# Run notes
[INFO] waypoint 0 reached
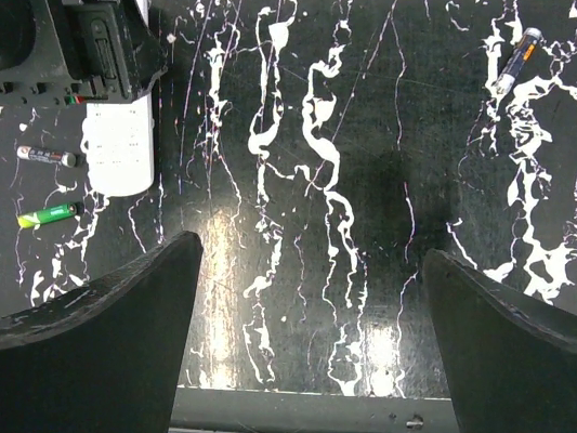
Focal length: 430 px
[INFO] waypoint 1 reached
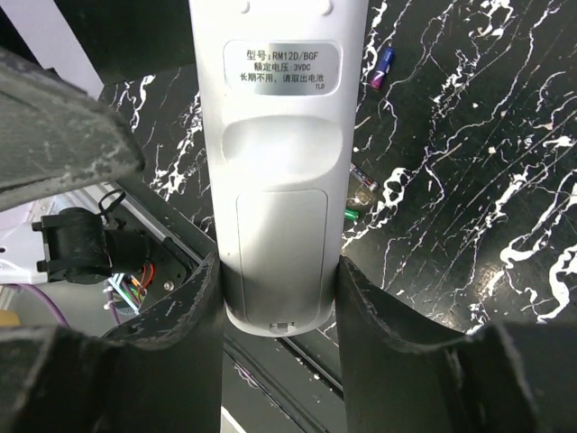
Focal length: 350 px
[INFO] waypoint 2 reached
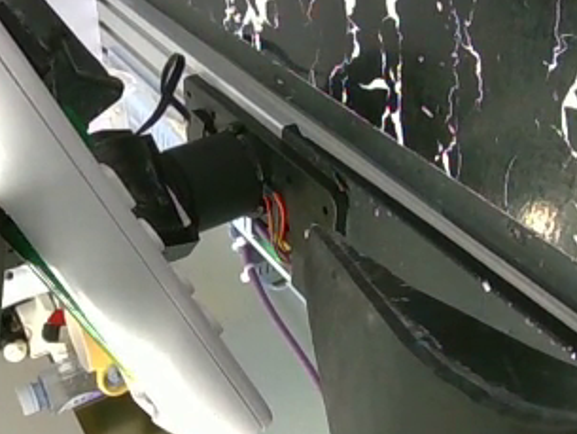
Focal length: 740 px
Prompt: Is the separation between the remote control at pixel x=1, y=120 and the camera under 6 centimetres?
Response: nope

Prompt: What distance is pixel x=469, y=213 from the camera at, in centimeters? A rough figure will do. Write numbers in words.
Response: thirty-eight centimetres

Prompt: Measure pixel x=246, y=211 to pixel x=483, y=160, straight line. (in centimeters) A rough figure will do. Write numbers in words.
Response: twenty-one centimetres

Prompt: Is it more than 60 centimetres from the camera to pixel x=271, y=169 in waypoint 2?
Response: nope

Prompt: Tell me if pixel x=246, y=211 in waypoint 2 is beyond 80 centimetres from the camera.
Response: nope

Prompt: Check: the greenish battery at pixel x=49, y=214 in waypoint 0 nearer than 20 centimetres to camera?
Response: nope

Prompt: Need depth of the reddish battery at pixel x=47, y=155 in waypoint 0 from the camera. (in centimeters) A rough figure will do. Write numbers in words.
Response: thirty-two centimetres

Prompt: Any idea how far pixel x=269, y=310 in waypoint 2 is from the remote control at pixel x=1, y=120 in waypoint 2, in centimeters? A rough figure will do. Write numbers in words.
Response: forty-eight centimetres

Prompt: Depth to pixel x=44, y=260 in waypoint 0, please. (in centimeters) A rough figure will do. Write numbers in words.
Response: thirty-four centimetres

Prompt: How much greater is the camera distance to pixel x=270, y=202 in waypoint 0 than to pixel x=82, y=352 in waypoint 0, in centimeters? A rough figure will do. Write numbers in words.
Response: twenty-two centimetres

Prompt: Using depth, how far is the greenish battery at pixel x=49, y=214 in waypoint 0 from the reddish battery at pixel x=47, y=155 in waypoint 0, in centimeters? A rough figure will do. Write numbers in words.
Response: four centimetres

